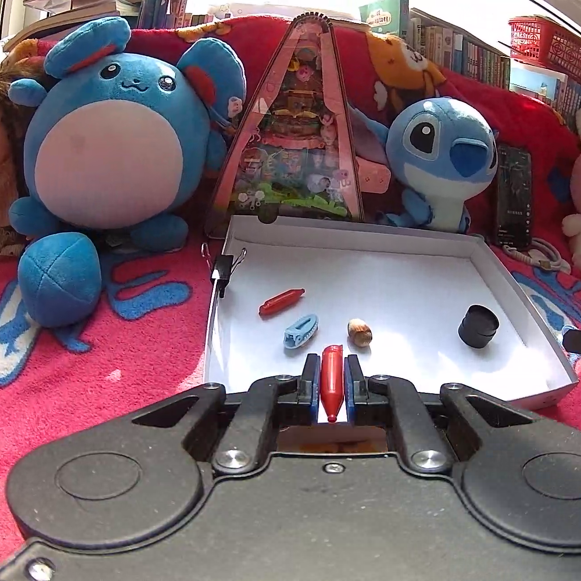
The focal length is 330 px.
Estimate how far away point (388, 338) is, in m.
0.277
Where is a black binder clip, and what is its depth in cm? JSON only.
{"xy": [224, 271], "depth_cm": 25.2}
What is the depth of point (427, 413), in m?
0.079
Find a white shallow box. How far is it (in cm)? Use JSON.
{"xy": [517, 294], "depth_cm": 32.2}
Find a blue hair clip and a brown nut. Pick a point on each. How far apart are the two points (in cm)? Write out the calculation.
Blue hair clip: at (301, 331), depth ≈ 24.7 cm
Brown nut: at (359, 332), depth ≈ 25.7 cm
Gap across the image ≈ 4.4 cm
Depth gap = 25.7 - 24.7 = 1.0 cm
Distance = sqrt(gap across the image^2 + depth gap^2) = sqrt(4.4^2 + 1.0^2) = 4.5 cm
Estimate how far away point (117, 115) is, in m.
0.211
